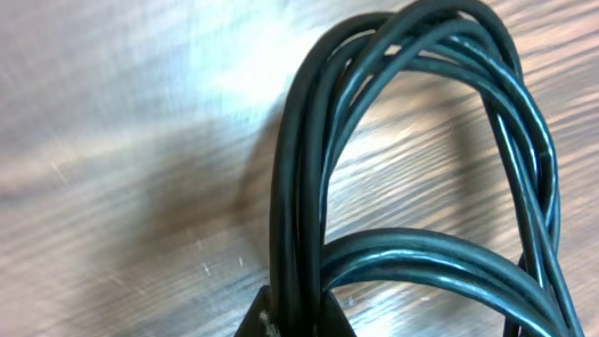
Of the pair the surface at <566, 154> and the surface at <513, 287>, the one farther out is the surface at <566, 154>.
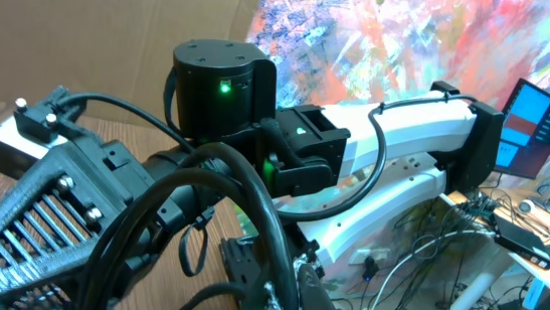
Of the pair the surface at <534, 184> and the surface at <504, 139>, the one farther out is the surface at <534, 184>.
